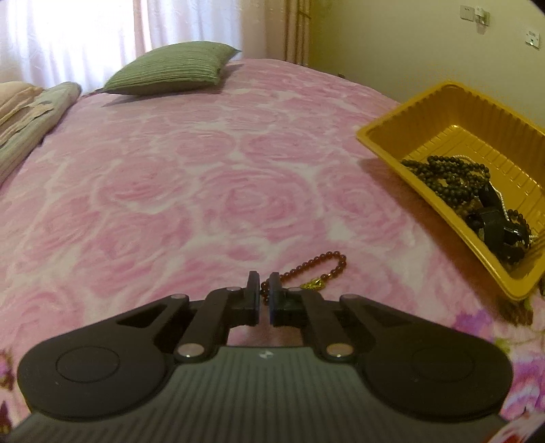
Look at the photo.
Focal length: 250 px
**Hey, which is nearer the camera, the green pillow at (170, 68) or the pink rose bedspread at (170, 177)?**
The pink rose bedspread.

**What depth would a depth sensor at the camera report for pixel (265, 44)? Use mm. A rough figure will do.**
1559 millimeters.

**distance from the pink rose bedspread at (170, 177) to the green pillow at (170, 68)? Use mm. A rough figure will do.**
532 millimeters.

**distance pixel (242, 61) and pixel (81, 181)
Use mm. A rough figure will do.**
987 millimeters.

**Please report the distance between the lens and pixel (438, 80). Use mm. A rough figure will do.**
1031 millimeters.

